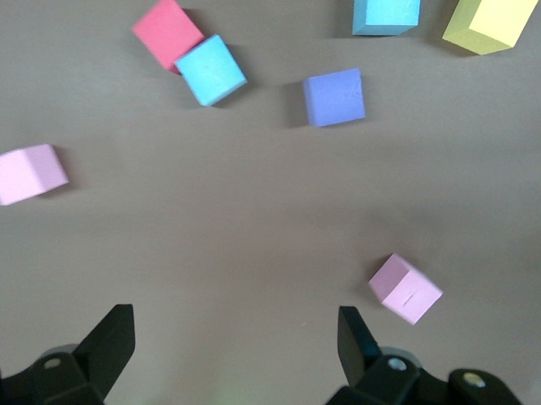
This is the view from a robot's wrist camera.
If the picture were rotated 90 degrees to the left, would the pink block located at (x=404, y=291) sit below or above the pink cube located at (x=19, y=174)?

Above.

Which direction, right or left from the camera's perspective, does the blue block located at (x=386, y=0) travel if someone pushes it directly toward the pink cube located at (x=19, y=174)?

Left.

Someone who gets it right says the blue block located at (x=386, y=0) is on which side of the gripper in the camera view, left or right?

Right.

Would the NumPy slice img[:, :img.shape[1] // 2] include the pink block located at (x=404, y=291)?

No.

